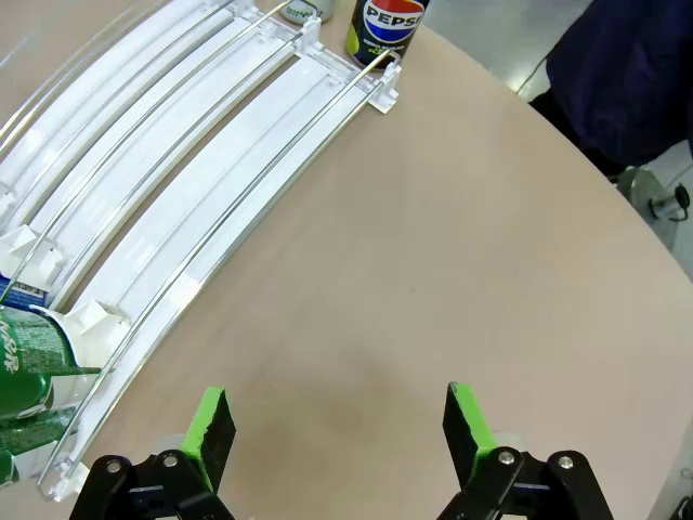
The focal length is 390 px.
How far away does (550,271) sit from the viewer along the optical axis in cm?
29.1

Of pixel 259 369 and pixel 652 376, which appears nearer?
pixel 259 369

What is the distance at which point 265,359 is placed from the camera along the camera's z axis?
0.795 feet

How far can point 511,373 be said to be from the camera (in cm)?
26.9

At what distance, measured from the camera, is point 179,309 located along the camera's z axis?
23.4cm

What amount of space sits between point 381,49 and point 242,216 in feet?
0.543

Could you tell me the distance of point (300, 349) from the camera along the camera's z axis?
0.247 metres

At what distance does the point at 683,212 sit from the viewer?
2.830 feet

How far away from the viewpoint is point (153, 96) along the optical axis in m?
0.259

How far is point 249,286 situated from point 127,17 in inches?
11.24

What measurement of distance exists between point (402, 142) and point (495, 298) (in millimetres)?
136

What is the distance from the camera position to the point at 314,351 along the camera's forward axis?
249 millimetres

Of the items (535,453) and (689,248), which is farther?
(689,248)

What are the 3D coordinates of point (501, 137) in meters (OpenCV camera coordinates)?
(0.132, -0.113, 0.308)

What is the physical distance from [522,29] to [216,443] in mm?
2122

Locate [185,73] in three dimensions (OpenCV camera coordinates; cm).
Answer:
(-12.8, -15.5, 26.7)

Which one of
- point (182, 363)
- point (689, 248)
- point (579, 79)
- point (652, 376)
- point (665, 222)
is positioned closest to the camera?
point (182, 363)

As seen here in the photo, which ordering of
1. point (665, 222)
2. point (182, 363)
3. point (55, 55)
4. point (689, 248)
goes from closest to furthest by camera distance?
point (182, 363)
point (55, 55)
point (665, 222)
point (689, 248)

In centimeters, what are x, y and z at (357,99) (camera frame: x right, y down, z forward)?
(0.8, -13.1, 28.5)

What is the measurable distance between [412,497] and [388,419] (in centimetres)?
6.2

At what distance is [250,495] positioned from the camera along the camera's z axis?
223 millimetres

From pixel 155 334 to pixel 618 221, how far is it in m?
0.404
